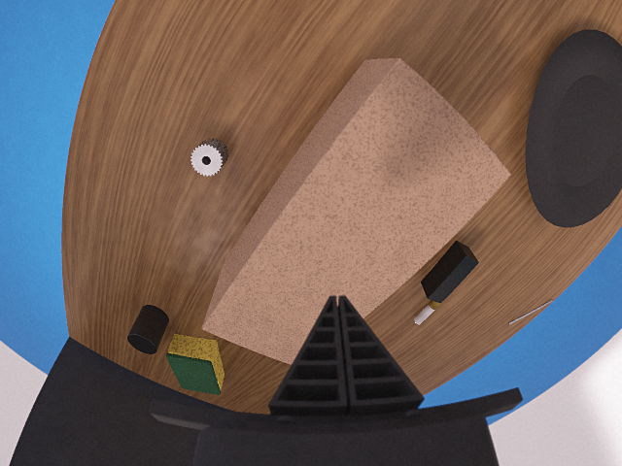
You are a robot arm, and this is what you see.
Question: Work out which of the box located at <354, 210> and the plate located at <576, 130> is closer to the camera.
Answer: the box

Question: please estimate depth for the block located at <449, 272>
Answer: 25.3 cm

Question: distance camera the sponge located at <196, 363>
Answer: 31.3 cm

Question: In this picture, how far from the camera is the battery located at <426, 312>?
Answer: 30.4 cm

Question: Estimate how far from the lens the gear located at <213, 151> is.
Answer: 19.5 cm

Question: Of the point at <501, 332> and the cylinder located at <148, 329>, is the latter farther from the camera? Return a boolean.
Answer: false

